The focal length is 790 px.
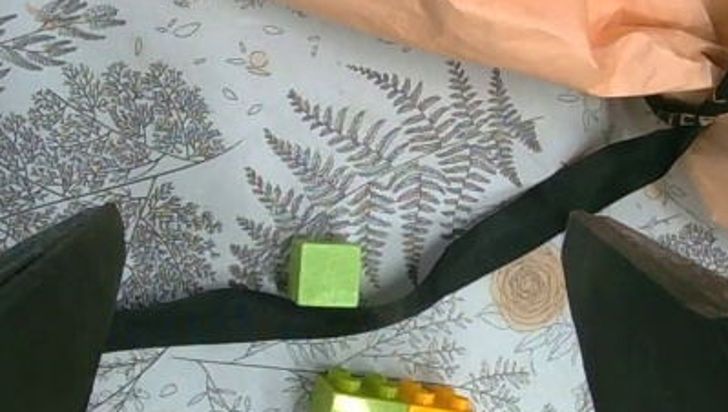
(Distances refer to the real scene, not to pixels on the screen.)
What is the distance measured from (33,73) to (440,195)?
0.178 meters

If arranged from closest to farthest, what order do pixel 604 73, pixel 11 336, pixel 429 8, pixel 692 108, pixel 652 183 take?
pixel 11 336 → pixel 429 8 → pixel 604 73 → pixel 692 108 → pixel 652 183

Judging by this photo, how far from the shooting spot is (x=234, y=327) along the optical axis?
0.324 metres

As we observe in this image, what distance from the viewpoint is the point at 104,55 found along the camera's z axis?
0.312 meters

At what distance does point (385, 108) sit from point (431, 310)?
0.092m

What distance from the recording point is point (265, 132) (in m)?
0.330

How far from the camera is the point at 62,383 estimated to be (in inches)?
4.81

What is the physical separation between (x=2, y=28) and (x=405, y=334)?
0.688 feet

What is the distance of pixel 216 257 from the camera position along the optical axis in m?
0.326

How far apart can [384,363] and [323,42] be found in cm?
14.1

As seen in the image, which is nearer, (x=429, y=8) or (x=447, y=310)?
(x=429, y=8)

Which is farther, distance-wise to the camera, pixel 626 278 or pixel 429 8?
pixel 429 8

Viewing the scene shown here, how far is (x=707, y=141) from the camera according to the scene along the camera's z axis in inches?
13.02

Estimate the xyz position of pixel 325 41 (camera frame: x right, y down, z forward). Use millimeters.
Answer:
(-17, -72, 336)

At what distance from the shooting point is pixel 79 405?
0.130 metres

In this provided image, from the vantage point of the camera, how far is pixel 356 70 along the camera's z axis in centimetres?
34.0

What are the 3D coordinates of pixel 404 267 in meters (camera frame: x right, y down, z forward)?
(0.017, 0.026, 0.348)

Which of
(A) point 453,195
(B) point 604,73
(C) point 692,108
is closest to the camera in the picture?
(B) point 604,73

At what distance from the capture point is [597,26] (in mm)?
298

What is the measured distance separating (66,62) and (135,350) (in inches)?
4.68

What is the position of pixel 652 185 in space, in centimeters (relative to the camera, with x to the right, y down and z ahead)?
(13.9, -1.1, 38.1)

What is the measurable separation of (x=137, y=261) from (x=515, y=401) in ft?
0.586

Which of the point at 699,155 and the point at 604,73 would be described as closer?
the point at 604,73
